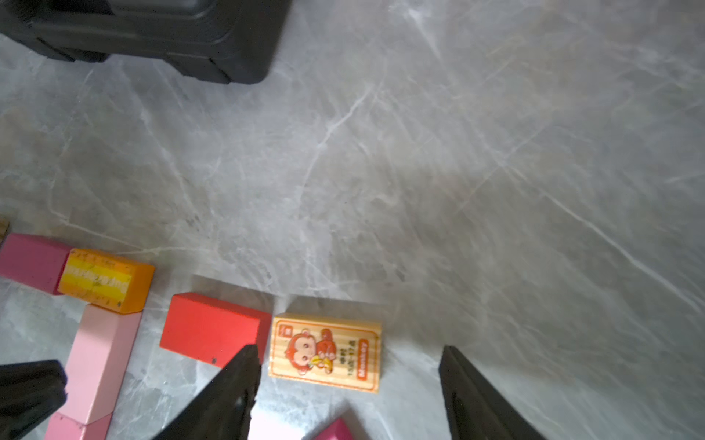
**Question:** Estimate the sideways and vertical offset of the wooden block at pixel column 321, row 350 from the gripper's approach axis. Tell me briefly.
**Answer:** You'd move 0.016 meters left and 0.028 meters down.

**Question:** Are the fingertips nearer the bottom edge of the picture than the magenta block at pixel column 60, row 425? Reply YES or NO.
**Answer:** NO.

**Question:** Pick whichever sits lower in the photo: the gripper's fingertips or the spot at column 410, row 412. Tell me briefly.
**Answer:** In the photo, the spot at column 410, row 412 appears lower than the gripper's fingertips.

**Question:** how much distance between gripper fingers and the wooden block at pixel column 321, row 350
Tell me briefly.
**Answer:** I estimate 0.041 meters.

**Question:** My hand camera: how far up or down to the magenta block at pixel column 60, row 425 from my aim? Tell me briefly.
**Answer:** Estimate: 0.081 meters down.

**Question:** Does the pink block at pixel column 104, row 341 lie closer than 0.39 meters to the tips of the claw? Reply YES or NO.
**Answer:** YES.

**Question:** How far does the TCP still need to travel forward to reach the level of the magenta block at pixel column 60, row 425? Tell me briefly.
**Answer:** Approx. 0.017 meters.

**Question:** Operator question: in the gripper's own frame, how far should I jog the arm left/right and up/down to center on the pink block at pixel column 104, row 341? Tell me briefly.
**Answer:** Shift 0.153 meters left and 0.044 meters down.

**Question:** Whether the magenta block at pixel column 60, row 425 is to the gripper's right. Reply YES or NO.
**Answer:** NO.

